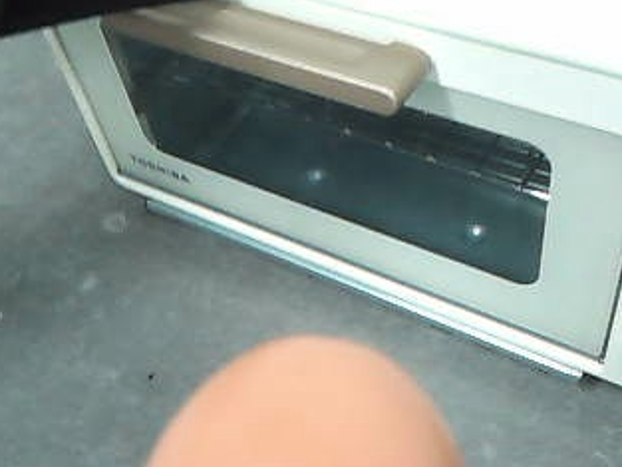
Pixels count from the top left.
(1) Any idea how far the oven seen at (x=593, y=173) is from the spot at (x=132, y=181), in cm? Number only.
Solution: 28.8
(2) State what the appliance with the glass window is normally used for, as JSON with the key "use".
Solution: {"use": "toasting, baking or heating food"}
(3) Is the spot at (x=597, y=279) nearer to the camera than the spot at (x=481, y=370), or the other way round?
Solution: spot at (x=597, y=279)
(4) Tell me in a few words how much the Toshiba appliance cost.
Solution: Can't tell from the photo
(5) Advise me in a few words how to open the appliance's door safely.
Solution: Pull gently by the handle
(6) How far off is the oven seen at (x=593, y=173) from whoever took this picture, in cm? Number only.
Solution: 32.9
